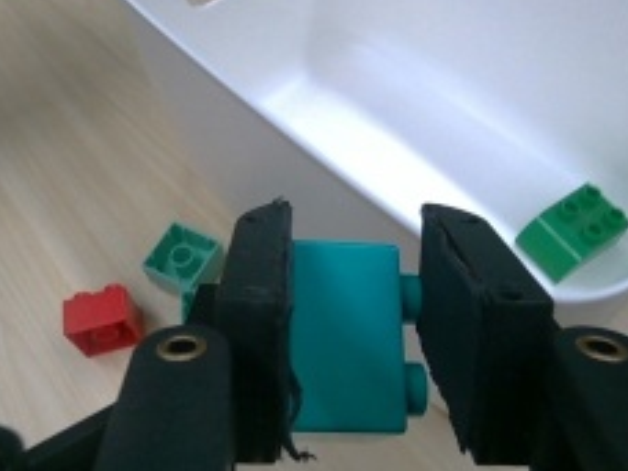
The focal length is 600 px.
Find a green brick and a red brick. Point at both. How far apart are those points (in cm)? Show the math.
Green brick: pixel (574, 227), depth ≈ 30.7 cm
Red brick: pixel (103, 320), depth ≈ 28.9 cm
Difference across the image ≈ 24.0 cm
Depth difference = 30.7 - 28.9 = 1.8 cm
Distance = sqrt(difference across the image^2 + depth difference^2) = sqrt(24.0^2 + 1.8^2) = 24.1 cm
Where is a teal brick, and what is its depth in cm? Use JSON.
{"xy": [348, 337], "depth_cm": 9.4}
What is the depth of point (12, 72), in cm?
44.4
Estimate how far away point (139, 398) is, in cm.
6.2
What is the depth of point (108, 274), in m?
0.339
